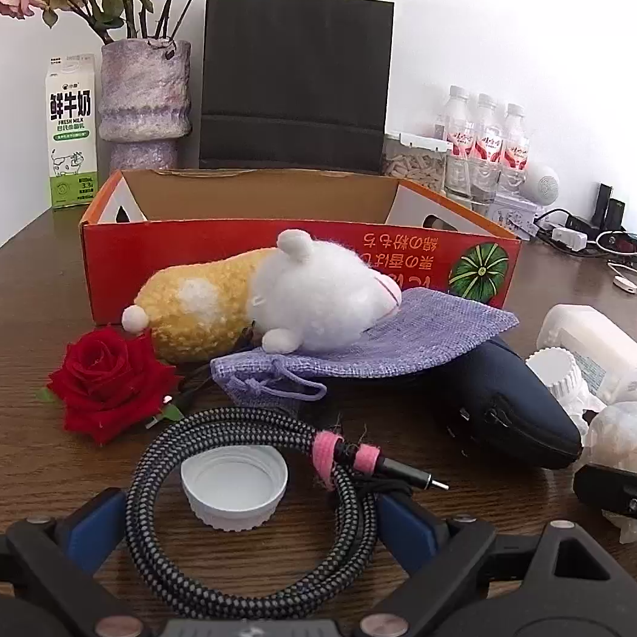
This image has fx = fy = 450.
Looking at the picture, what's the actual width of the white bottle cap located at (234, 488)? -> Around 3.8cm.
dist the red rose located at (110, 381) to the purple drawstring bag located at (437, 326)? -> Around 15.5cm.
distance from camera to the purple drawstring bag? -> Around 20.5cm.
